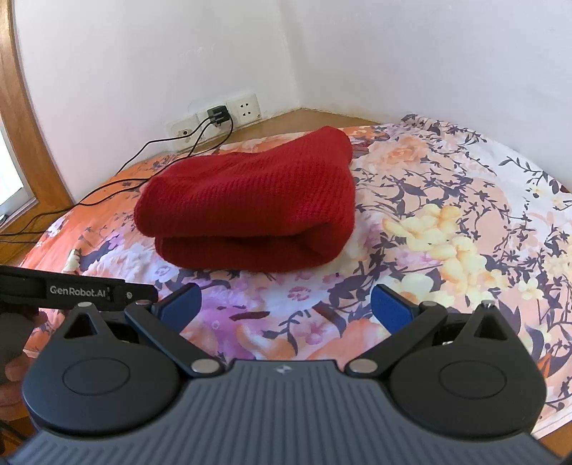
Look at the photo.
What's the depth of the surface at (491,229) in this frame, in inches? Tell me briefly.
The surface at (491,229) sits 9.4in from the camera.

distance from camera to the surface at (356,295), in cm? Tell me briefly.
The depth of the surface at (356,295) is 22.3cm.

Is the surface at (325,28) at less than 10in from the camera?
No

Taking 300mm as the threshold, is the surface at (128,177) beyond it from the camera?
Yes

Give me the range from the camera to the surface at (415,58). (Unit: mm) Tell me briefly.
In camera coordinates, the surface at (415,58) has a depth of 396mm.

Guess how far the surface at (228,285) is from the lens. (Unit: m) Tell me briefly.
The estimated depth of the surface at (228,285) from the camera is 0.263m.

